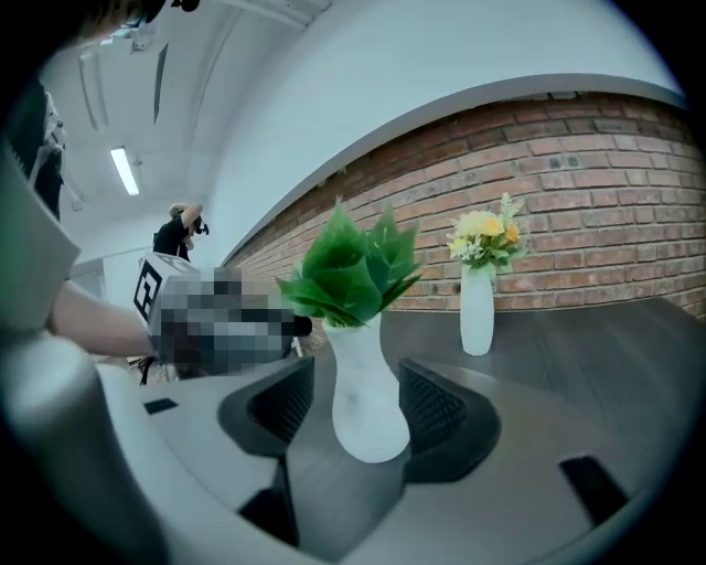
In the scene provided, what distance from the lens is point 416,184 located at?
53.8 centimetres

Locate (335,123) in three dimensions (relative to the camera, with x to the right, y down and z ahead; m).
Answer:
(-0.069, -0.636, 0.534)

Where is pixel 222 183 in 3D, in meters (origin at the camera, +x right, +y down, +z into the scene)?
(-1.764, -1.276, 1.729)

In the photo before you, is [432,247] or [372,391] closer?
[372,391]

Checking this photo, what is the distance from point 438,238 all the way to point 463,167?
0.853 feet

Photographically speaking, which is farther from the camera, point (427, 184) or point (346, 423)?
point (427, 184)

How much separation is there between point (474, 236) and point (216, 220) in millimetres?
3140

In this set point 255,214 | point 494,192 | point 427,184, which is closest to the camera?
point 494,192

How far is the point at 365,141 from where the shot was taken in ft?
1.660

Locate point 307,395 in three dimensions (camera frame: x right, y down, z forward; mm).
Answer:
(-27, 71, 86)

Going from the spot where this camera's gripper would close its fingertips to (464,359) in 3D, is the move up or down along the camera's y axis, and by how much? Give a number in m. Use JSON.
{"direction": "down", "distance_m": 0.129}

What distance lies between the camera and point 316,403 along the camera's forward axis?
0.940 feet

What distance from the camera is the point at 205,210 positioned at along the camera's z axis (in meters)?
2.618

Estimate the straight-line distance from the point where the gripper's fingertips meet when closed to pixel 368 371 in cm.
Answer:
6.4

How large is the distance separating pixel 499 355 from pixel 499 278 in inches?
10.85

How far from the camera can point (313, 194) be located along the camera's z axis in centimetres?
87.6

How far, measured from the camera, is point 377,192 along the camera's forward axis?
640 mm

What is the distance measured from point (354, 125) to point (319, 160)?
0.216 metres

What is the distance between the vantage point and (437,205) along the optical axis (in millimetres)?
513

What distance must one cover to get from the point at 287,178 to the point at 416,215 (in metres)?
0.710

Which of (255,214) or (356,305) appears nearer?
(356,305)

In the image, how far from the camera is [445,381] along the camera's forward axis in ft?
0.205

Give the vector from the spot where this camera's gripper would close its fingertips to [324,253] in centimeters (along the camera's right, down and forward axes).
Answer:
(-1.3, -7.1, 0.9)

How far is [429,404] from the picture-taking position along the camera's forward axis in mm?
64

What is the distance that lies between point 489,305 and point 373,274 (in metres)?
0.317

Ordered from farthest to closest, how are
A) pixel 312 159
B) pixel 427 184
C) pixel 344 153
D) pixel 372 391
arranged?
pixel 312 159
pixel 344 153
pixel 427 184
pixel 372 391

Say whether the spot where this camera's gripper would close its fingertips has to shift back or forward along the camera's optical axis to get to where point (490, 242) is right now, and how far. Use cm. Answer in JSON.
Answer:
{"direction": "forward", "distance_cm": 12.9}
